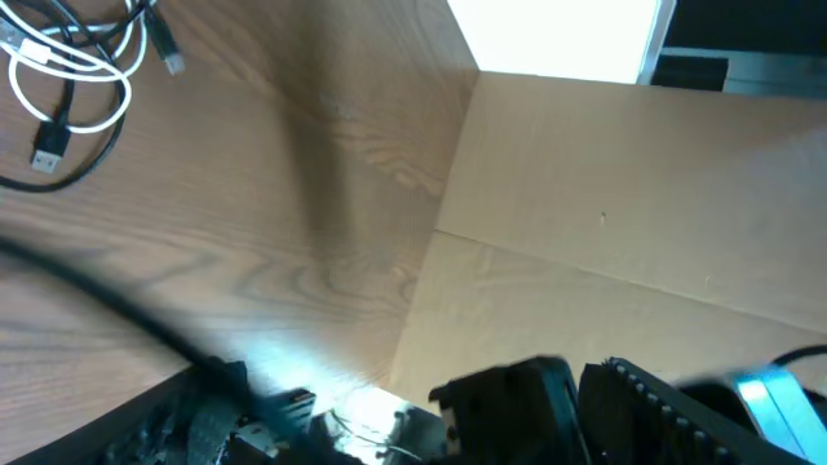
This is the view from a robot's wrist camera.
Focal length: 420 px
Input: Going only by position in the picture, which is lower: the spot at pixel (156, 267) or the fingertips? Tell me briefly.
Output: The fingertips are lower in the picture.
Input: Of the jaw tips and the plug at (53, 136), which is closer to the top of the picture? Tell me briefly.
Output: The plug at (53, 136) is closer to the top edge than the jaw tips.
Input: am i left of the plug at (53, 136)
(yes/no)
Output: No.
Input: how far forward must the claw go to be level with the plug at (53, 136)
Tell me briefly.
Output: Around 21.8 cm forward.
